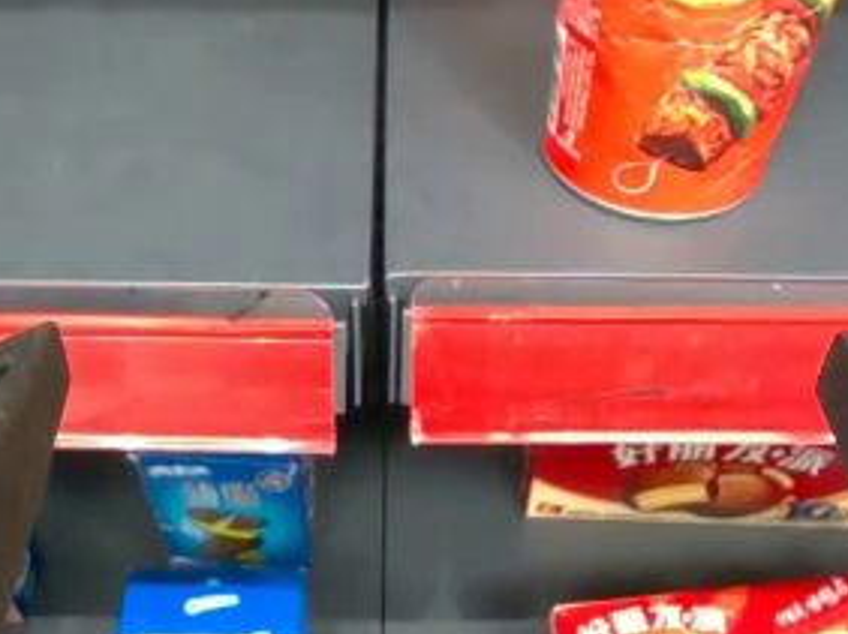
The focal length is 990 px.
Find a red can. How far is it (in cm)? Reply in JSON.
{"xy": [702, 31], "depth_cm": 23.6}
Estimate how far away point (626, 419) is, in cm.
27.7
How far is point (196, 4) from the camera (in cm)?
35.4
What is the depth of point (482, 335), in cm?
26.5
